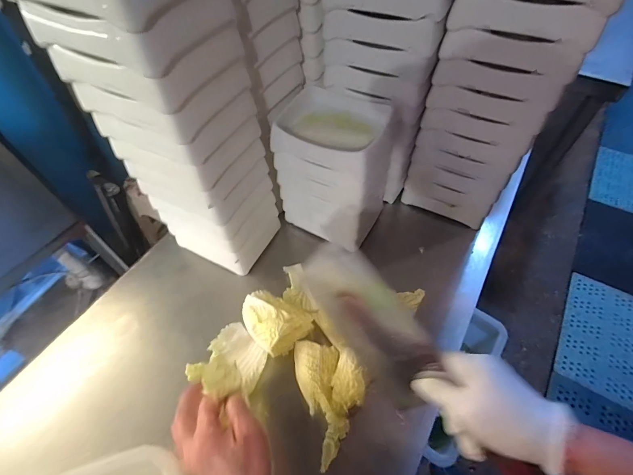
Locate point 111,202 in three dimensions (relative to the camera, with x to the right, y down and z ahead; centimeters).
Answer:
(-72.1, -12.2, 113.5)

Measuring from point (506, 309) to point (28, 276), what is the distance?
1679 mm

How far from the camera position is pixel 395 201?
0.64m

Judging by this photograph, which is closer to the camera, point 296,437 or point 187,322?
point 296,437

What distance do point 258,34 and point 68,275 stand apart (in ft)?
3.42

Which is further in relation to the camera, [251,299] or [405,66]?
[251,299]

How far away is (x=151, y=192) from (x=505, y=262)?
1.38 meters

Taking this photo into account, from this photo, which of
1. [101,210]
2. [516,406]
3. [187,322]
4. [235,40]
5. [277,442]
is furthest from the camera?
[101,210]

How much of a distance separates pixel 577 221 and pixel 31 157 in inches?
81.37

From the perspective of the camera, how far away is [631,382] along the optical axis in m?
1.08

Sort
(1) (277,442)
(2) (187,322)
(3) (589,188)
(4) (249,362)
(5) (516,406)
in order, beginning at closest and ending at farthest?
(5) (516,406)
(1) (277,442)
(4) (249,362)
(2) (187,322)
(3) (589,188)

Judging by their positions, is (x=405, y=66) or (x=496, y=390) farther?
(x=405, y=66)

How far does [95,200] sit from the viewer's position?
1.17 m

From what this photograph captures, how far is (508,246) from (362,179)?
1.23 meters

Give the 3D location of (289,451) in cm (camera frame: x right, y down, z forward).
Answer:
(-3.5, 28.0, 42.2)

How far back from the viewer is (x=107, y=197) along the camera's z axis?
1.10m

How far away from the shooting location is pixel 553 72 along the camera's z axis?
364mm

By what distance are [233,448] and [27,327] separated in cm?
111.6

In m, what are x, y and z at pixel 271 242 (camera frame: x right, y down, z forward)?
(-0.085, 0.010, 0.617)

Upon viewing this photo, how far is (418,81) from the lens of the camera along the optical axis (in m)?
0.45

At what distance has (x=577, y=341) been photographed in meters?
1.17

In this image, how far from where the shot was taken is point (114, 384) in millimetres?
501

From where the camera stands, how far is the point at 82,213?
3.802 ft
